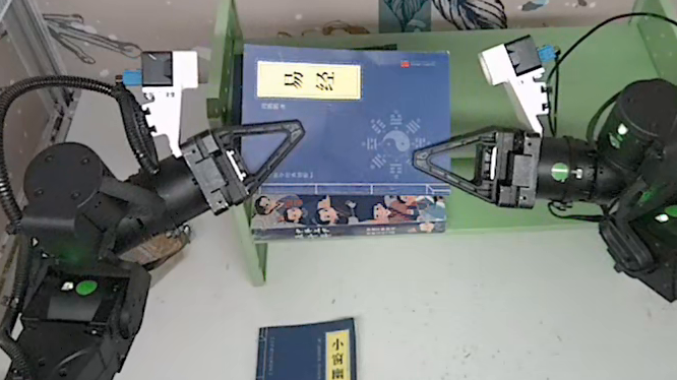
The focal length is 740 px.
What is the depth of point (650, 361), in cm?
93.5
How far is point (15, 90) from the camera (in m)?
0.554
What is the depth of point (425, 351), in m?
0.936
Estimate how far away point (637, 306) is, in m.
0.973
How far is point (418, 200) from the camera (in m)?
0.901
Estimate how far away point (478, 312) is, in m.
0.972
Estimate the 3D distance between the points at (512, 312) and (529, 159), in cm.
41.4
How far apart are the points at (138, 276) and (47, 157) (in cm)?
11.9
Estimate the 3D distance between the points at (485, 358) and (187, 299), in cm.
39.9
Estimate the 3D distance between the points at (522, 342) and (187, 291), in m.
0.446
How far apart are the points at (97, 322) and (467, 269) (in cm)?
55.9
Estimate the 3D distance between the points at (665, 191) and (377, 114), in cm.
25.3
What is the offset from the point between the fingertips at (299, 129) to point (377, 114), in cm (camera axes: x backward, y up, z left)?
-0.2, 1.4, -7.0
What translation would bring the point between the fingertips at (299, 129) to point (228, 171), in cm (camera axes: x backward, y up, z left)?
4.0, -3.6, 5.5
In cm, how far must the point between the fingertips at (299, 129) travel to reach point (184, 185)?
11.3
